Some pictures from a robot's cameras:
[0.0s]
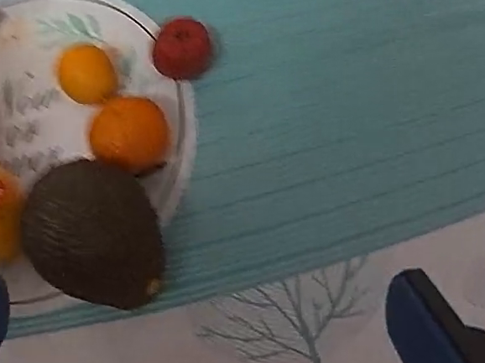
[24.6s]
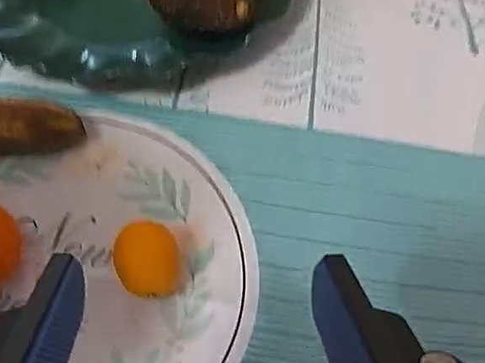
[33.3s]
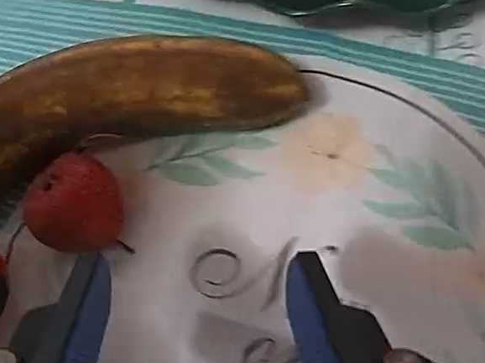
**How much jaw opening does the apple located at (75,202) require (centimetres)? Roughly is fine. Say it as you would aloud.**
three centimetres

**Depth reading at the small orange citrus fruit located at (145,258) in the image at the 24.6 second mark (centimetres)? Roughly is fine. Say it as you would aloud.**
twenty-two centimetres

